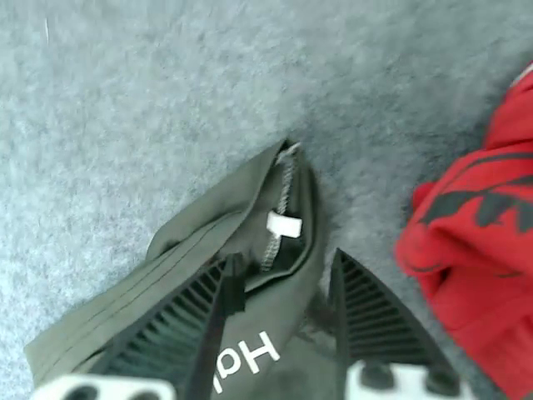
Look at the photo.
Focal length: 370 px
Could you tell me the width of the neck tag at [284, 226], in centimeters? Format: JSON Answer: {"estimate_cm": 1.2}
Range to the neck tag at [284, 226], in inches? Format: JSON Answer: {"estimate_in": 8.0}
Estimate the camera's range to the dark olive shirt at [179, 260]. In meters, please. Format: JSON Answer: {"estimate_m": 0.215}
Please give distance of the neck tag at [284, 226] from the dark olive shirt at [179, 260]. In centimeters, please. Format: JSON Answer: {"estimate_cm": 6.4}
